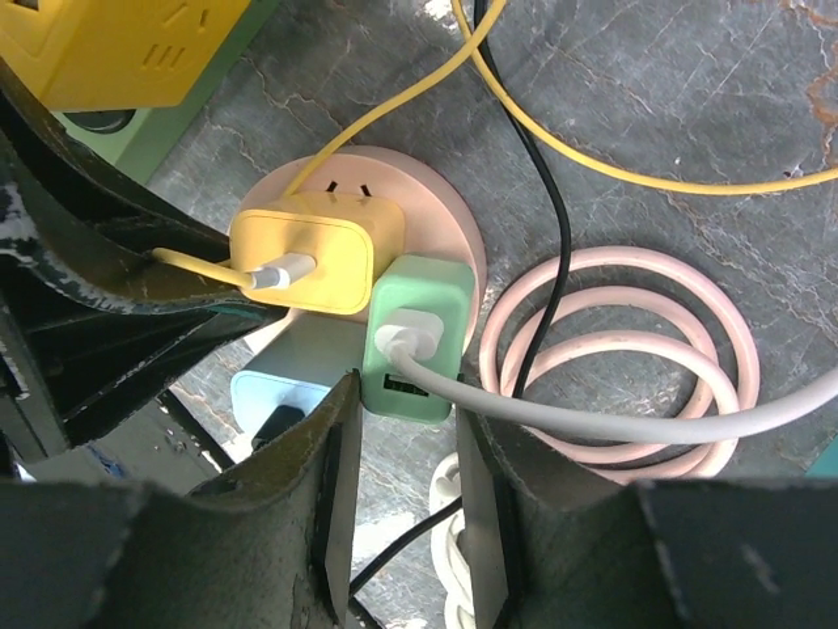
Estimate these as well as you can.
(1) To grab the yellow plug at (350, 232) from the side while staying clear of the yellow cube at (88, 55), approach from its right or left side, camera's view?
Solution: right
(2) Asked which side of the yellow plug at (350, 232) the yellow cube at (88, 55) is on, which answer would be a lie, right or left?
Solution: right
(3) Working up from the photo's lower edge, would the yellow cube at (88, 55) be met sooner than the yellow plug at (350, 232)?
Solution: no
